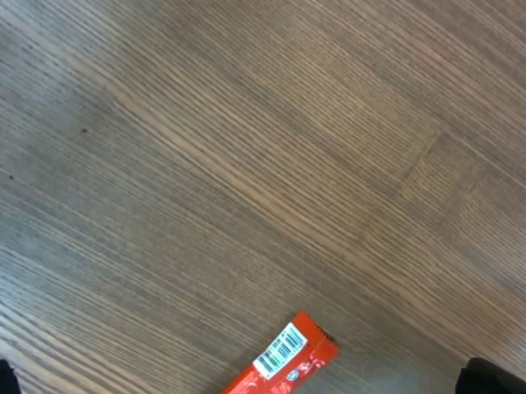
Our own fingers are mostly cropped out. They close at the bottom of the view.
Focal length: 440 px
**Question:** how much distance between gripper fingers and the red-orange packet near 303,348
[m] Leave out the unit.
**Answer:** 0.171

